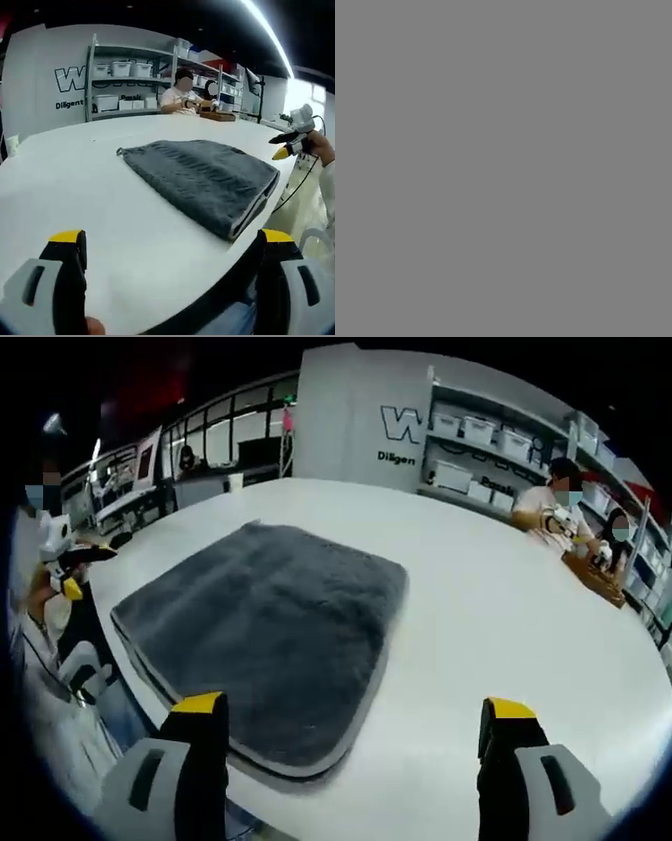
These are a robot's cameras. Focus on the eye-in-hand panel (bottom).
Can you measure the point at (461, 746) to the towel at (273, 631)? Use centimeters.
roughly 21 cm

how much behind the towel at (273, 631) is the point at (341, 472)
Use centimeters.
roughly 228 cm

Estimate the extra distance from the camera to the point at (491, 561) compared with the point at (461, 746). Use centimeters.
roughly 30 cm

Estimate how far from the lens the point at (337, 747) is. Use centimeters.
roughly 13 cm

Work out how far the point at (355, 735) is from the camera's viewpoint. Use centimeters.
roughly 14 cm

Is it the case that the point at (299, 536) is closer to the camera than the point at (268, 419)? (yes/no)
yes

